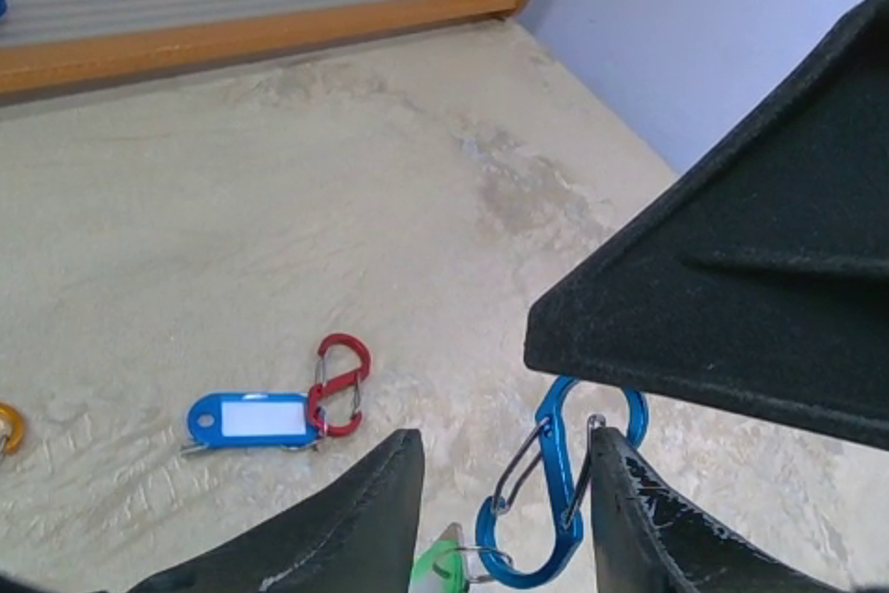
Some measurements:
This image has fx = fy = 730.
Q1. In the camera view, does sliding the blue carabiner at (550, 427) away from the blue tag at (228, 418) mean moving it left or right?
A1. right

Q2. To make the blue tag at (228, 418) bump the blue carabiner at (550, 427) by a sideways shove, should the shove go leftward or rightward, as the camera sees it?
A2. rightward

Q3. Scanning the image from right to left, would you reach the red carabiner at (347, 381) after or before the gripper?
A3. after

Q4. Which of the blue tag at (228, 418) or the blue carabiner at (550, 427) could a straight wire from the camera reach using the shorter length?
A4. the blue carabiner

